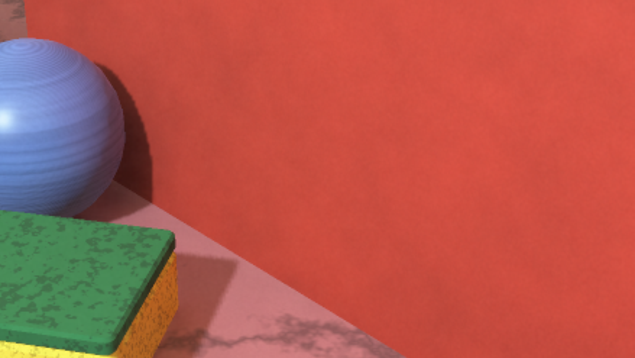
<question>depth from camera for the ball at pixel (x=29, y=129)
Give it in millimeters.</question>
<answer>379 millimetres</answer>
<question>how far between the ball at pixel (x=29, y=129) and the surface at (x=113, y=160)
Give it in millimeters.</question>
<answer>35 millimetres</answer>
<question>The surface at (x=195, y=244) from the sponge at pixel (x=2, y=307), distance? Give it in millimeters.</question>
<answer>99 millimetres</answer>
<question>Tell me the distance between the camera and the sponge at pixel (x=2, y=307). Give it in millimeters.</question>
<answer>324 millimetres</answer>
